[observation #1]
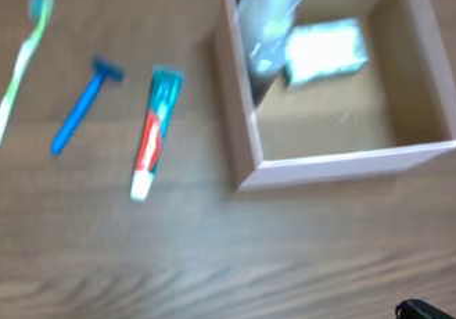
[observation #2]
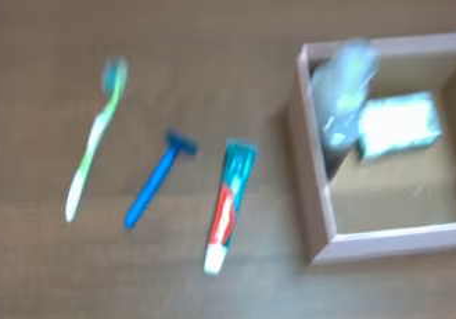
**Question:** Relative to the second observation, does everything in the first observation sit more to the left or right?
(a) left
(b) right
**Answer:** a

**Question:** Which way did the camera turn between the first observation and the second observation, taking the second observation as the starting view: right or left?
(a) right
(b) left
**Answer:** a

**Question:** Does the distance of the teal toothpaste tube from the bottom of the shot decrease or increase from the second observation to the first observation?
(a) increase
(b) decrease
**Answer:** a

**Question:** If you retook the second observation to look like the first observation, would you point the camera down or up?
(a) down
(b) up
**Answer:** a

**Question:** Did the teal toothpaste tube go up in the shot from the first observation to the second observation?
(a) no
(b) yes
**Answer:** a

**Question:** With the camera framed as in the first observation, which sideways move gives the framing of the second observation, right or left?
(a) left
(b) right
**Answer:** a

